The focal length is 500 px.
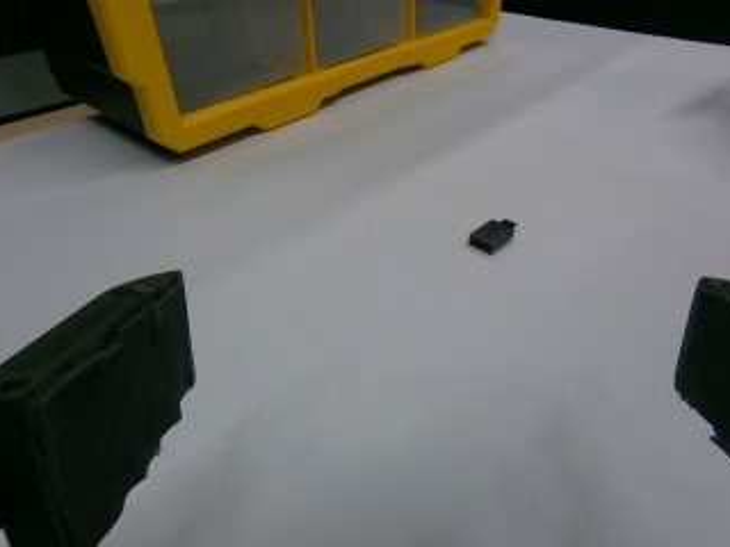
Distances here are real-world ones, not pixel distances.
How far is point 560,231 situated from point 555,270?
0.109 ft

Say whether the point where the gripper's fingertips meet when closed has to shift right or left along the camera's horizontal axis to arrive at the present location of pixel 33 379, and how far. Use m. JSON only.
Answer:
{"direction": "left", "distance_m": 0.053}

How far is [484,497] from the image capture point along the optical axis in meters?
0.145

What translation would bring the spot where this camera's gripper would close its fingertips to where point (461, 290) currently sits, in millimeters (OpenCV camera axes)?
(28, 0, 104)

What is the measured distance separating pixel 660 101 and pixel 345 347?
35.3cm

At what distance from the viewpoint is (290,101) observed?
14.28 inches

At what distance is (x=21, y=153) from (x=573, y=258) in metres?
0.357

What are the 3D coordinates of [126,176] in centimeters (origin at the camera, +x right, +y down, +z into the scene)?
(-14.7, -6.0, 31.3)

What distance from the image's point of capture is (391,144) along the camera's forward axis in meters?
0.337

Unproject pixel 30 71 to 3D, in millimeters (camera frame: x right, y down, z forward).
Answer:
(-942, -570, 1434)

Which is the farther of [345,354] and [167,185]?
[167,185]

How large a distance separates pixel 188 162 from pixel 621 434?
0.945ft

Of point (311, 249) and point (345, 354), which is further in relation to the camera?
point (311, 249)

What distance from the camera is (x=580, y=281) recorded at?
21.8cm

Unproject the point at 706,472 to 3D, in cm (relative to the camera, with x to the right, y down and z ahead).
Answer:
(10.5, 6.2, 14.7)

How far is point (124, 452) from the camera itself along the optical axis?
70 millimetres

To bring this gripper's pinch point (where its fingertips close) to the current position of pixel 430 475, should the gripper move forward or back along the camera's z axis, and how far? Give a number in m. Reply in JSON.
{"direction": "forward", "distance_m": 0.038}

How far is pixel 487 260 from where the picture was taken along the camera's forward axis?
23.3 centimetres

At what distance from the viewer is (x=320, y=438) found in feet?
0.535

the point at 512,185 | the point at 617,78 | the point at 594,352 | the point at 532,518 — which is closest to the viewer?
the point at 532,518

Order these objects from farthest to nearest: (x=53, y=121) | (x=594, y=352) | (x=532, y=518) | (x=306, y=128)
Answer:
(x=53, y=121), (x=306, y=128), (x=594, y=352), (x=532, y=518)

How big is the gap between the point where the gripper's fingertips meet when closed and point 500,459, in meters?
0.071

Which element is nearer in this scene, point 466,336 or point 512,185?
point 466,336

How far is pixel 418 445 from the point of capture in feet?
0.522

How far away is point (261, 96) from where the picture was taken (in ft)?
1.140

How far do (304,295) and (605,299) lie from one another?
0.429 feet

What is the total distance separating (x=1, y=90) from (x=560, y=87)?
157.1cm
